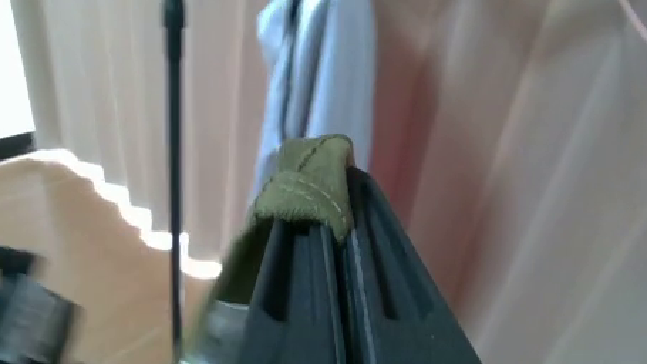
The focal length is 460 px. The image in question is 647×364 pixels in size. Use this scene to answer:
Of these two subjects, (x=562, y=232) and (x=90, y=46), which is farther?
(x=90, y=46)

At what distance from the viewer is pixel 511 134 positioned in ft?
2.005

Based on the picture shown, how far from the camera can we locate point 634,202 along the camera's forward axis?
0.563 metres

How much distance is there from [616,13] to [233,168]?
2.156 ft

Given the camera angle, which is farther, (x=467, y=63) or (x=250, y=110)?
(x=250, y=110)

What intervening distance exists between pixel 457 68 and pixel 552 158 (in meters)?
0.164

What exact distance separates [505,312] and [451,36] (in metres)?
0.418

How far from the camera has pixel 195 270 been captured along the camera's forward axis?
3.824ft

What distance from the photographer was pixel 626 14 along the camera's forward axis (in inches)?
19.85

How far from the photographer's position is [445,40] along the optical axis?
610mm

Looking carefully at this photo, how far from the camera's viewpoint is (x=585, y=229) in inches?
23.91

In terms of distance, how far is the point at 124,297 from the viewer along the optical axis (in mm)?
1105

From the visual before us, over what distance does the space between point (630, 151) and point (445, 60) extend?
0.784 feet

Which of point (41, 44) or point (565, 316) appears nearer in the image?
point (565, 316)

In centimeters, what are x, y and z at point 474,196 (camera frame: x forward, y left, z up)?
(67.2, -21.3, -2.2)

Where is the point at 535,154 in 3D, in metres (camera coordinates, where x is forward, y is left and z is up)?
(0.607, -0.269, 0.035)

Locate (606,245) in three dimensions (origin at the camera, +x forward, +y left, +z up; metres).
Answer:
(0.599, -0.355, -0.080)

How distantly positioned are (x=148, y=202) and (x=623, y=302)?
974 millimetres

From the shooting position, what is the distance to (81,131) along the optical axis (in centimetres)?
113.9

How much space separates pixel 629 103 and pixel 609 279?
0.230 meters

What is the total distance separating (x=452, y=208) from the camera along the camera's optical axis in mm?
697
